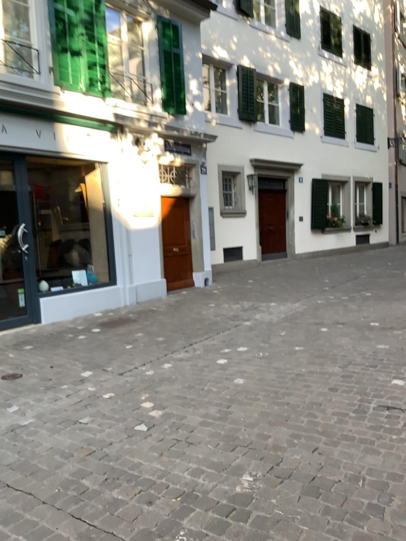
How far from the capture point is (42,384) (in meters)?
4.07

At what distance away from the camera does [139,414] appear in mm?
3256

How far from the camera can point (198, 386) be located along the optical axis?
377 cm

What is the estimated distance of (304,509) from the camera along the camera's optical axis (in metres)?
2.03

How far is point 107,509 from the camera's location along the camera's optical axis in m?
2.16

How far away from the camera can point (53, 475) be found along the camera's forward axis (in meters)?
2.49

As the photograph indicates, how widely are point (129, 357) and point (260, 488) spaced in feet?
9.33

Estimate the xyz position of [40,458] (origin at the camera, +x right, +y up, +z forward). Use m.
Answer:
(-0.96, -1.15, 2.70)

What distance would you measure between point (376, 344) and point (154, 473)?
2865 millimetres

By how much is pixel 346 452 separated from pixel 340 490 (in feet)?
1.25

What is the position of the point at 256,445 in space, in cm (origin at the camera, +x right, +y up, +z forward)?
(32, -106, 266)

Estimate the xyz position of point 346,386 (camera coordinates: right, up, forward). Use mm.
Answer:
(1109, -937, 3477)

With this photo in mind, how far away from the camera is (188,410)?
10.7 feet

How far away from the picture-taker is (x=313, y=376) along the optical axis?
3.78 m

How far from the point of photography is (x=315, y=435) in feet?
8.96
